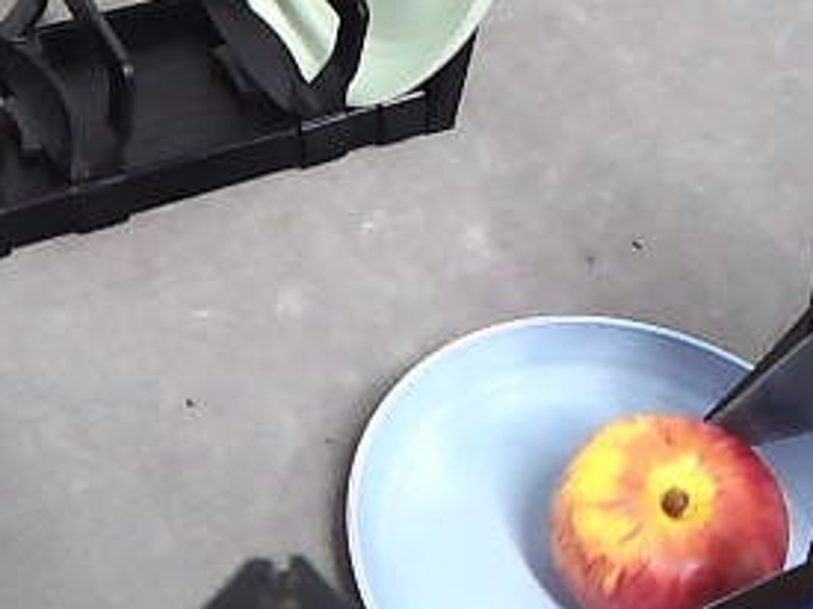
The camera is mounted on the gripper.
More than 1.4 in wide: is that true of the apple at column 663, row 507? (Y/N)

Y.

